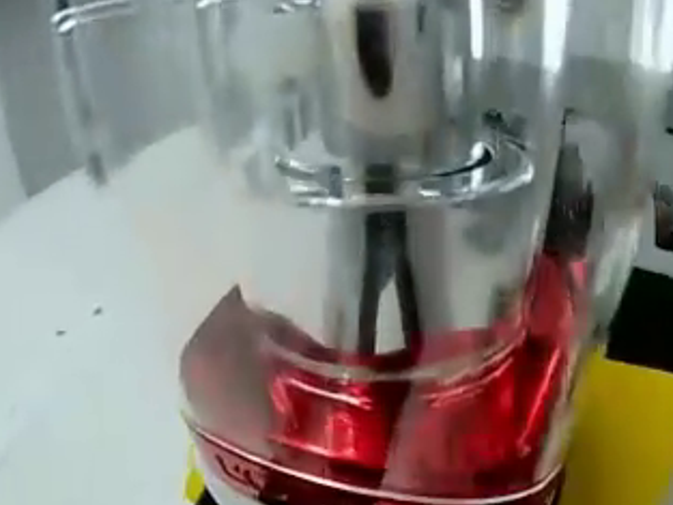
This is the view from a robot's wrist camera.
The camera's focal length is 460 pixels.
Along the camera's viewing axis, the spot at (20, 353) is 0.289 m out.
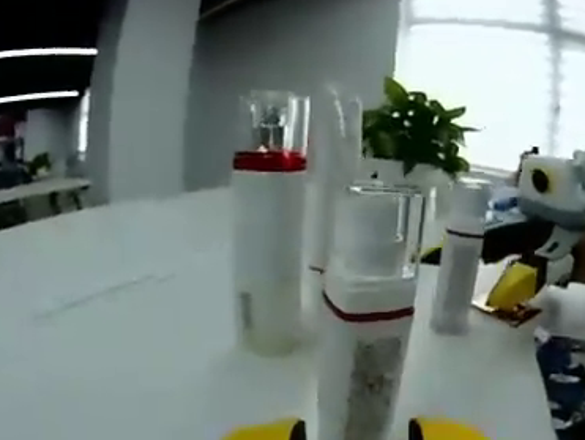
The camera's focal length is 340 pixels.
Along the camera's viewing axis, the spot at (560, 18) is 1.460 m out.
